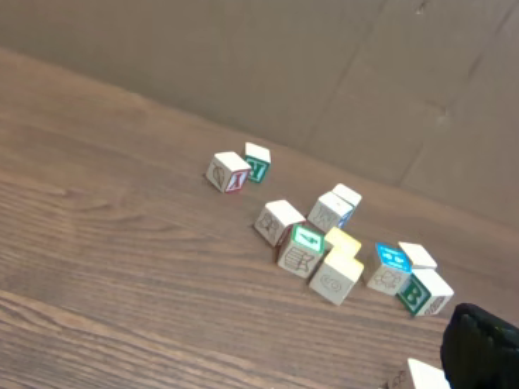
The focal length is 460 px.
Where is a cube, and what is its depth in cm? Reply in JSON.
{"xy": [425, 295], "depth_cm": 40.2}
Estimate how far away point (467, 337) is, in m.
0.085
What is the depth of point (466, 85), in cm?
58.5
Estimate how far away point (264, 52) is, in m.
0.595
